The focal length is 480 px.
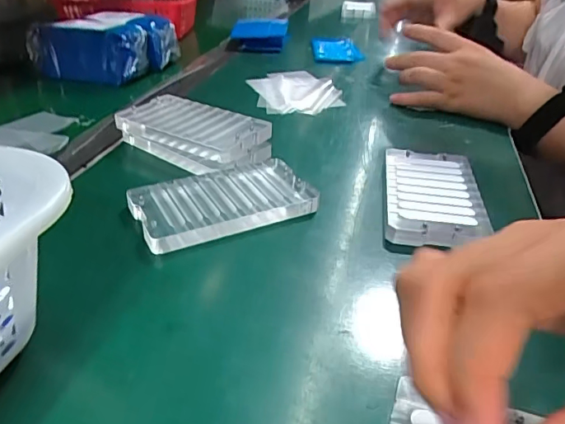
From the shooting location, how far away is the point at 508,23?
67.8 cm

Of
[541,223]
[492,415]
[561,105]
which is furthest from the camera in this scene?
[561,105]

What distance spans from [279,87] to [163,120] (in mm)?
176

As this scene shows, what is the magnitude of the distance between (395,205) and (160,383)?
0.801 feet

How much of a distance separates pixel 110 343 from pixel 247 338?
6.9cm

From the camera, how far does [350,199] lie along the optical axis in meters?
0.358

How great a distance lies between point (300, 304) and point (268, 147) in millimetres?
177

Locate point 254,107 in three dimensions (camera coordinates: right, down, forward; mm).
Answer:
(-30, -112, 517)

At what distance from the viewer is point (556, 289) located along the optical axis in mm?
129

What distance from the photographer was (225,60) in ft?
2.128

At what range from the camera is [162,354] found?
9.32 inches

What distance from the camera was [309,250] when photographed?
30.9 cm

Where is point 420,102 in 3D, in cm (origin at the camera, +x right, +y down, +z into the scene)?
(14.7, -11.7, 51.3)

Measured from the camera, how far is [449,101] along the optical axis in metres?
0.501

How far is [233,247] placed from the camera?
30.7 centimetres

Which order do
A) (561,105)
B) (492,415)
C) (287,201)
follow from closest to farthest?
(492,415)
(287,201)
(561,105)

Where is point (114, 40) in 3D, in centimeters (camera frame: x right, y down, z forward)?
(-19.4, -19.8, 55.4)

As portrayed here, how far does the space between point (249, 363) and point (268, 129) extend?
9.01 inches

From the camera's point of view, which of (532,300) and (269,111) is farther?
(269,111)

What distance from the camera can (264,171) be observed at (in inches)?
14.69

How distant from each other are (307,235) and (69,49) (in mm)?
423

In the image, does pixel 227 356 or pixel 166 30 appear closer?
pixel 227 356
